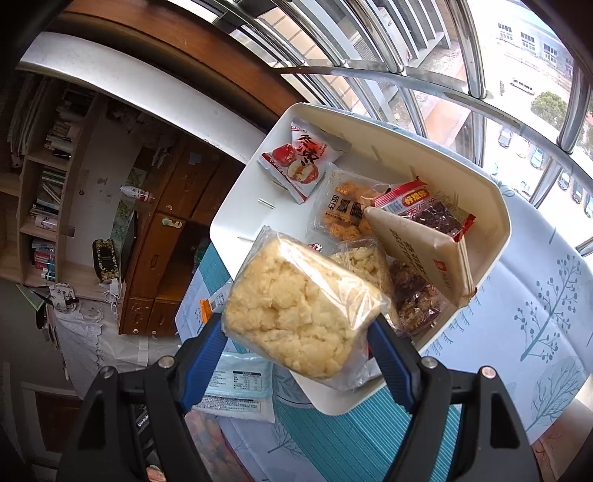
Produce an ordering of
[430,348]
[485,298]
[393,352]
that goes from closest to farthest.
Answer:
[393,352], [485,298], [430,348]

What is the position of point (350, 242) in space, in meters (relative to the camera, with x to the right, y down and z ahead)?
(0.051, -0.013, 0.217)

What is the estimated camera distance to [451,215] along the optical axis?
0.171m

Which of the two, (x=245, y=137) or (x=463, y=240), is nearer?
(x=463, y=240)

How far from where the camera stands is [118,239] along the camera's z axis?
113.7 cm

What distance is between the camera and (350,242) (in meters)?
0.217

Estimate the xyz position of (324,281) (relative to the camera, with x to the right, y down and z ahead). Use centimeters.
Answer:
(1.3, 1.2, 10.6)

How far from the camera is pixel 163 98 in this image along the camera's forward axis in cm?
35.7

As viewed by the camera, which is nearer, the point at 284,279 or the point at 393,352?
the point at 393,352

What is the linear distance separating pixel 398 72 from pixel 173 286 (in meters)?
1.334

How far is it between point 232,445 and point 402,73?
2.249 ft

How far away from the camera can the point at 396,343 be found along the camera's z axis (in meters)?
0.083

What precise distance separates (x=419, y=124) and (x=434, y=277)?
0.290m

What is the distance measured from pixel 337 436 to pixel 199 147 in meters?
0.871

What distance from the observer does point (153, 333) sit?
112.9cm

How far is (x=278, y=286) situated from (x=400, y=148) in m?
0.179

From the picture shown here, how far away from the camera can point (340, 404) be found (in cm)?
16.5

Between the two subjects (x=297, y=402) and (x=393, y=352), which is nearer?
(x=393, y=352)

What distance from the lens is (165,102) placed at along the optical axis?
36.6 centimetres

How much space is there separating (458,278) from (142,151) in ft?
4.502

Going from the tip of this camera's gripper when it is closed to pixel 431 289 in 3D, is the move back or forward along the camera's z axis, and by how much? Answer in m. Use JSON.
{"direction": "forward", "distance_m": 0.052}

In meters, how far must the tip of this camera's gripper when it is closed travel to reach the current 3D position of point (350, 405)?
0.100

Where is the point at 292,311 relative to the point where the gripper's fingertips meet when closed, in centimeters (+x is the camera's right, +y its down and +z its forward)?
(-0.3, -1.1, -2.7)

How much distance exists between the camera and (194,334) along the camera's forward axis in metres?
0.466

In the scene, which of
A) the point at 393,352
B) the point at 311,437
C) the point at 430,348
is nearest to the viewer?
the point at 393,352

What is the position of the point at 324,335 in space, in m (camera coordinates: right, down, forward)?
(0.012, 0.037, 0.100)

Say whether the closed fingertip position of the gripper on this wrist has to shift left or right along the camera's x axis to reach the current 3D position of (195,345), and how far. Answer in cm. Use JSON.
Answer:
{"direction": "left", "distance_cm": 4.5}
